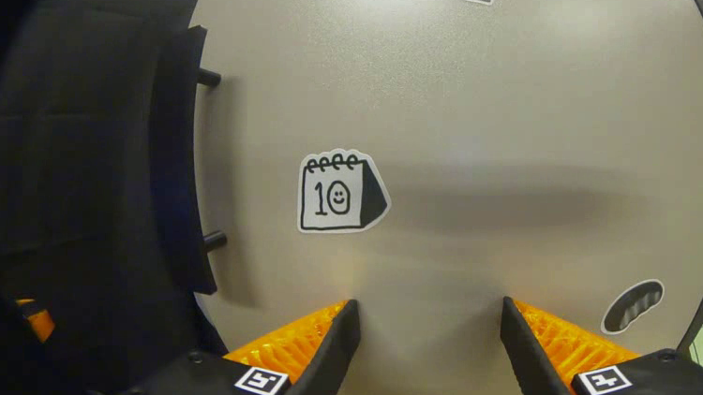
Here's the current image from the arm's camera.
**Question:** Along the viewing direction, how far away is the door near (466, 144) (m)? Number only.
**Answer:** 0.127

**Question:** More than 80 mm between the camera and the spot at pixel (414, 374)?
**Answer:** yep

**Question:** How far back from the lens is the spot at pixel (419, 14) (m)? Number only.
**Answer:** 0.123

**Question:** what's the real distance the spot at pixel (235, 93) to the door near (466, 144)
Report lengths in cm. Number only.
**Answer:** 13.3

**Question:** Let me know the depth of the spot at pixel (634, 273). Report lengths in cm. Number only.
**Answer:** 10.7

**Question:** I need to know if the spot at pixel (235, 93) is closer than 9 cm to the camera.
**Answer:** nope

